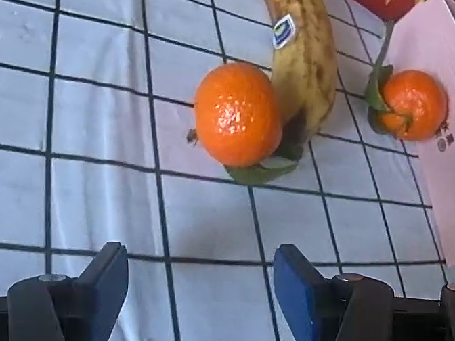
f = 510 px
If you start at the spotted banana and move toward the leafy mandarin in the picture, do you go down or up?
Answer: Down.
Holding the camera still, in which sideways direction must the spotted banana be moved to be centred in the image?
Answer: Left.
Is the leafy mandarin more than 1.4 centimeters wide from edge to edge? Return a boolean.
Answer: True
